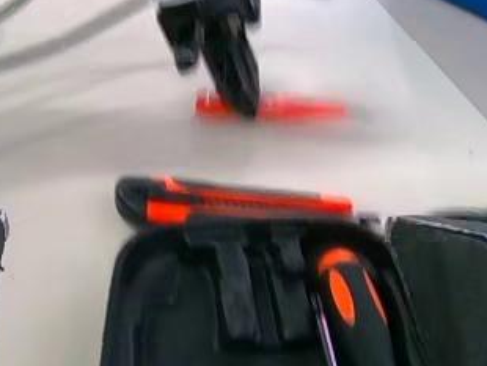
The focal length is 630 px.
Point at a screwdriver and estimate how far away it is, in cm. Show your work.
Pixel: (351, 303)
Edges: (334, 339), (386, 323)
Apparent size = √((386 − 334)² + (339 − 323)²) = 54 px
True size ≈ 2.4 cm
Depth = focal length × true size / apparent size = 630 × 2.4 / 54 = 28.0 cm
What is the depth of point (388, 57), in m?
0.50
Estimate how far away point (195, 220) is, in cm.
32.1
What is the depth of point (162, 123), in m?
0.43
